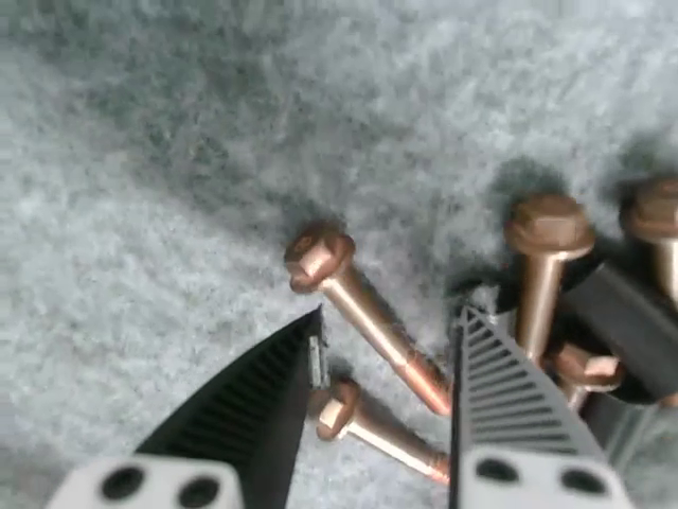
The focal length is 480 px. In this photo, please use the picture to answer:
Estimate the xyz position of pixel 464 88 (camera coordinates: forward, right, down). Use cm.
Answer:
(11.0, 2.9, -3.8)

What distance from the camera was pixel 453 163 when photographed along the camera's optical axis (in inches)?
4.62

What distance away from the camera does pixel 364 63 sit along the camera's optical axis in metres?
0.11

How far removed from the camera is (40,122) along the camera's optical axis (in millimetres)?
120

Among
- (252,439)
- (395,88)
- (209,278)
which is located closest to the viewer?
(252,439)

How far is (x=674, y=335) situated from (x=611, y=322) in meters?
0.01

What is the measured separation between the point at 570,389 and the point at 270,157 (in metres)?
0.10

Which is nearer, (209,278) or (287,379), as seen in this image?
(287,379)

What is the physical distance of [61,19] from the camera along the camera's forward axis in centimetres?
10.9

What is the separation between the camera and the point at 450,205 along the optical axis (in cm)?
12.2

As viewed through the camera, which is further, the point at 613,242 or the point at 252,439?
the point at 613,242

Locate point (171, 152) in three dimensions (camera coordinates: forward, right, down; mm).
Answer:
(120, -42, -26)

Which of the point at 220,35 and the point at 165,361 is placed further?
the point at 165,361

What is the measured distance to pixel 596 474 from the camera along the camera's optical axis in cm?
6.9

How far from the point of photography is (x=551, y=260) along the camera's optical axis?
11.4 cm

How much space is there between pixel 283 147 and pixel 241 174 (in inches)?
0.52

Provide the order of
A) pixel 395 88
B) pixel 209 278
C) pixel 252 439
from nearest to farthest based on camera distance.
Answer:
1. pixel 252 439
2. pixel 395 88
3. pixel 209 278

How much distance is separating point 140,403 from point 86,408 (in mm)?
20

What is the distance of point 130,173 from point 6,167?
0.03 meters

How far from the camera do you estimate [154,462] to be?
0.07 m

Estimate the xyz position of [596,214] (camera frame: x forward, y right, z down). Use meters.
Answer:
(0.120, 0.065, -0.010)

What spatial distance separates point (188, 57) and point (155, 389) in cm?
10.2

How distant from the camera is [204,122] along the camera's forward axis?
0.12 metres
